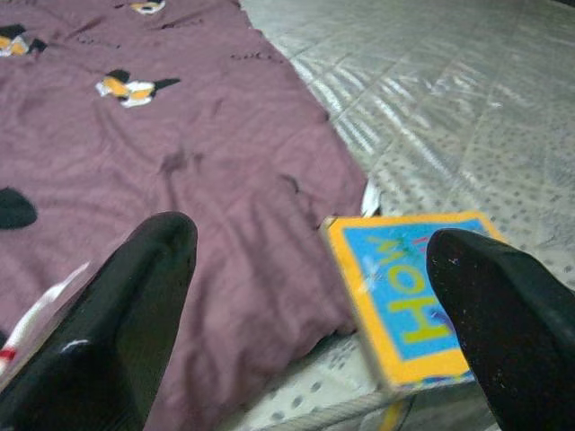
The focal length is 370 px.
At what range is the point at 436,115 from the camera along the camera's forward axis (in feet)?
1.926

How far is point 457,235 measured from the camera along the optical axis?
8.9 cm

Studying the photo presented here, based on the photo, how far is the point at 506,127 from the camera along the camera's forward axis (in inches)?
22.32

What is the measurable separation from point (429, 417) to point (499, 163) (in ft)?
1.176

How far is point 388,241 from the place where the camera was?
349mm

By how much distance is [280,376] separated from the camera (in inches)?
10.25

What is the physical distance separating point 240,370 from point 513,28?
3.972 ft

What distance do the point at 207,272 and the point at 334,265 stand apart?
11.3 cm

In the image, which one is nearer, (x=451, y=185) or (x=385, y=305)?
(x=385, y=305)

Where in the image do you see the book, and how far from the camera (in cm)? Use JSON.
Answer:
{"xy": [409, 287], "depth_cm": 30.7}

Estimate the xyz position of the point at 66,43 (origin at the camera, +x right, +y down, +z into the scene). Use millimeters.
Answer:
(-430, -333, 706)

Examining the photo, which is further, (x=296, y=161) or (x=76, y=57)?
(x=76, y=57)

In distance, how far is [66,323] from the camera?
0.058 meters

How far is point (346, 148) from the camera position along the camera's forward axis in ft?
1.512

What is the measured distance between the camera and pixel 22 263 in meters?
0.300

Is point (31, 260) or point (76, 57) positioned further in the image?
point (76, 57)

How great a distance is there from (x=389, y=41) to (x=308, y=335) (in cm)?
82.0

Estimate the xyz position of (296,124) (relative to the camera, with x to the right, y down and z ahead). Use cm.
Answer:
(0.9, -12.0, 48.3)
